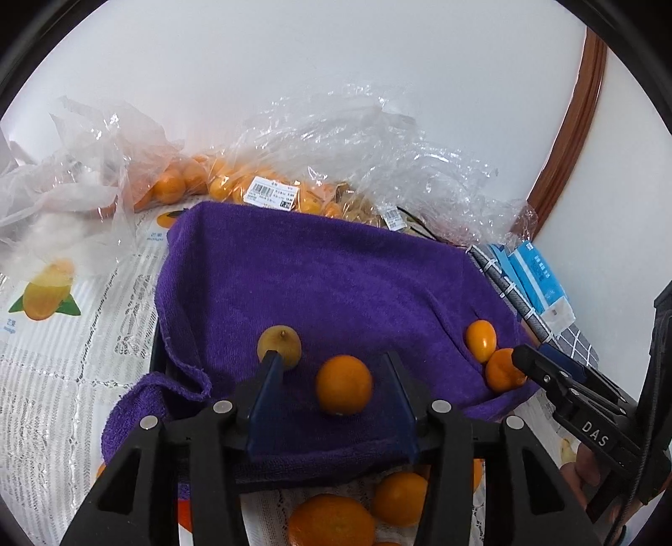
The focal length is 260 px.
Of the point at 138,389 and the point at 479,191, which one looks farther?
the point at 479,191

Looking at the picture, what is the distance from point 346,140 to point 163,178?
0.808ft

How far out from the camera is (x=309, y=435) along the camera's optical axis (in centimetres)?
12.7

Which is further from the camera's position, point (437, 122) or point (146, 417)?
point (437, 122)

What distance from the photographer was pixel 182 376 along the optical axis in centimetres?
10.5

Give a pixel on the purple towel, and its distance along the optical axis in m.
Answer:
(319, 273), 0.232 m

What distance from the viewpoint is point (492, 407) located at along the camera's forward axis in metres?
0.14

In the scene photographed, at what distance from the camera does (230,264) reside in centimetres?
19.7

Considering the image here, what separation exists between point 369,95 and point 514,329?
1.217 ft

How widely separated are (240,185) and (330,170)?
0.405 ft

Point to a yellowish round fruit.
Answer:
[279,347]

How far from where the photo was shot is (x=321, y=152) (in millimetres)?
313

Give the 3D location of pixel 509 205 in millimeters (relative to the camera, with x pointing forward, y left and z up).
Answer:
(471, -414, 198)

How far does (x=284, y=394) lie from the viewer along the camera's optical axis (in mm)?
141

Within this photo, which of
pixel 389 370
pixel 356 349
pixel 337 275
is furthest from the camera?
pixel 337 275

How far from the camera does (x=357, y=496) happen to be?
4.34 inches

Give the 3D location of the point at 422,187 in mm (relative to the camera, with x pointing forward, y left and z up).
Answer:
(380, -150, 168)

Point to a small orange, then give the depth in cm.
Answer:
[345, 384], 11.9 cm

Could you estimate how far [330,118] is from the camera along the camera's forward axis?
303 millimetres

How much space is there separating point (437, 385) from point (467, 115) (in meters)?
0.46
